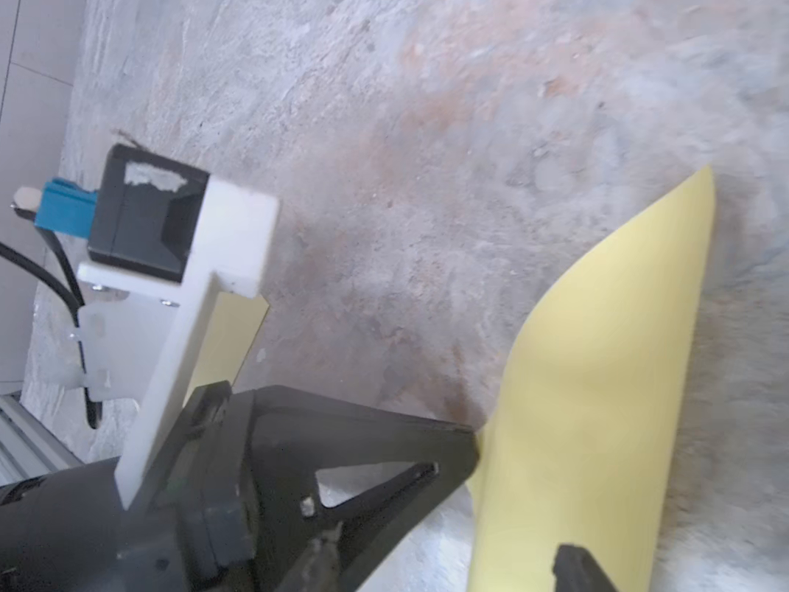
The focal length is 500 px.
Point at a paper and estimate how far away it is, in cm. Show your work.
Position in the image: (599, 391)
Edge pixels: (489, 417), (674, 450)
Apparent size = sqrt((674 - 489)^2 + (450 - 417)^2) = 188 px
True size ≈ 6.0 cm
Distance from the camera = focal length * true size / apparent size = 500 * 6.0 / 188 = 16.0 cm
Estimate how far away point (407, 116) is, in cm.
24.0
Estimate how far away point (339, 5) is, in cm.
28.1
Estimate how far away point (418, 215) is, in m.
0.229
